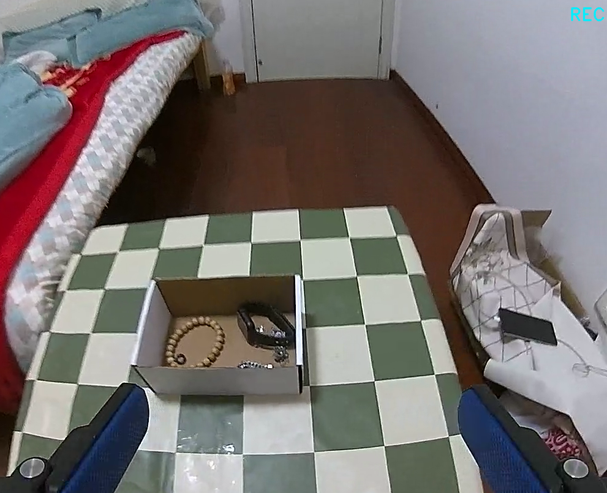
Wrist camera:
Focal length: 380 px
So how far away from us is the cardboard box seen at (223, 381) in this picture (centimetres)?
38cm
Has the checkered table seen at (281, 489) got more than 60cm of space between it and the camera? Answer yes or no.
no
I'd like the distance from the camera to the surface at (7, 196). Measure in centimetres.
64cm
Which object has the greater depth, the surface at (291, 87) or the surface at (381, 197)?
the surface at (291, 87)
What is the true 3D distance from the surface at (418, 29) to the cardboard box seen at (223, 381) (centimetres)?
208cm
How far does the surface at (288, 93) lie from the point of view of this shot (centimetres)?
217cm
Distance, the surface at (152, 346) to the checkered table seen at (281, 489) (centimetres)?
22cm
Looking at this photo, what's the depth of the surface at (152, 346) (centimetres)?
41cm
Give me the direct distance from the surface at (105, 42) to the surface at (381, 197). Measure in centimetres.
161cm
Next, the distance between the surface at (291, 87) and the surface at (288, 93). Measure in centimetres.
11cm
